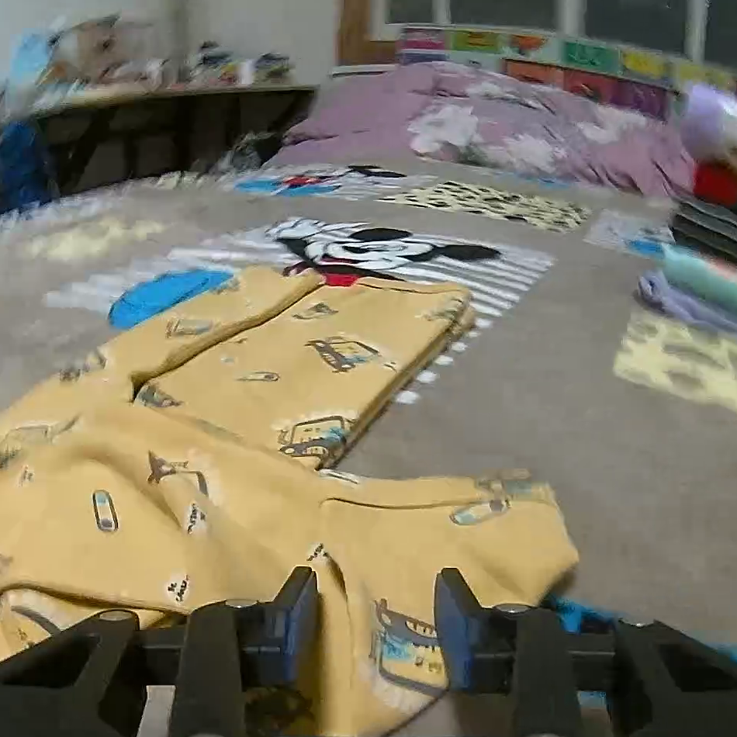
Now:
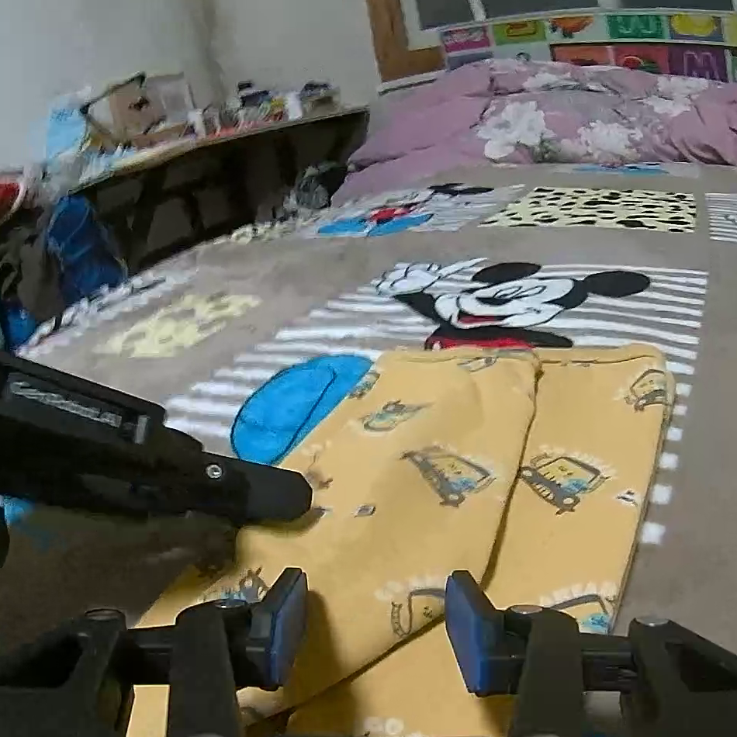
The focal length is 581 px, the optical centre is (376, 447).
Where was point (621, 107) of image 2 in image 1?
[552, 126]
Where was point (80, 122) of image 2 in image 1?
[46, 52]
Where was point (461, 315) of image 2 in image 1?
[324, 256]
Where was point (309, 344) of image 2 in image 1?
[194, 260]
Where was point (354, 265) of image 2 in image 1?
[255, 214]
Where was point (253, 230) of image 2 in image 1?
[179, 176]
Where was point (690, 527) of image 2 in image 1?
[443, 403]
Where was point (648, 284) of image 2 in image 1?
[498, 257]
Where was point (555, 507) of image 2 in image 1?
[334, 368]
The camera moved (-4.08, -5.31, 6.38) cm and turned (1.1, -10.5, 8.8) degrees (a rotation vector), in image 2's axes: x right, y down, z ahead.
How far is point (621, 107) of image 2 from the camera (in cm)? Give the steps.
In image 1: (552, 126)
Lens distortion: too large to triangulate
Depth ~ 109.1 cm
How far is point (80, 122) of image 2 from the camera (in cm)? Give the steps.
In image 1: (46, 52)
Lens distortion: too large to triangulate
Depth ~ 133.8 cm
